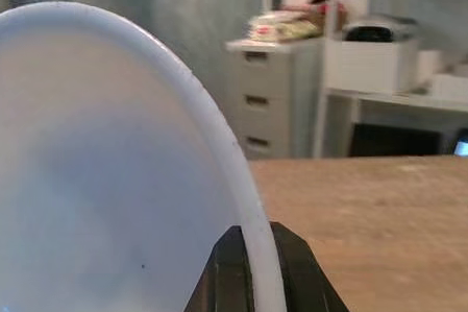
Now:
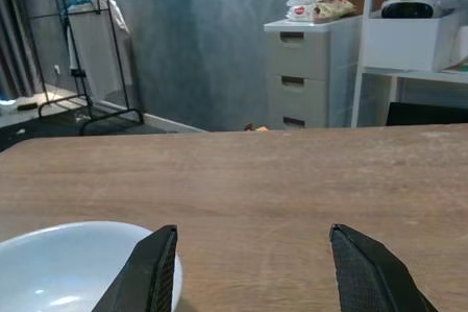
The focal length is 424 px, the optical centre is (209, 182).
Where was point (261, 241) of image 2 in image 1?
hidden
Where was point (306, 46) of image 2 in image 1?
[271, 66]
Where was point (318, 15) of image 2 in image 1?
[282, 35]
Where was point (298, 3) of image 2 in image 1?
[262, 23]
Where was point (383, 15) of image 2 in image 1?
[345, 37]
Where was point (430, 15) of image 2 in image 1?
[390, 39]
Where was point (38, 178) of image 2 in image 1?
out of view
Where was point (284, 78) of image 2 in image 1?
[248, 98]
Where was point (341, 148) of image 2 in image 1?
[316, 184]
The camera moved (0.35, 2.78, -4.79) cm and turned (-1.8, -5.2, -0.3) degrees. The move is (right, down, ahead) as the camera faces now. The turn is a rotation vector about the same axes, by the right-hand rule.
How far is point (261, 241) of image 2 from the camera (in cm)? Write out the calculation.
Match in image 1: hidden, so can't triangulate
Depth by eye ≈ 32.9 cm
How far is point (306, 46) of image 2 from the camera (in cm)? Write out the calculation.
Match in image 1: (271, 66)
Lens distortion: small
With the camera's turn undone = (271, 66) rotated by (1.8, 5.2, 0.3) degrees = (312, 50)
Parallax in x = 312 − 306 = 6 px, too small to triangulate
Depth by eye ≈ 121.6 cm
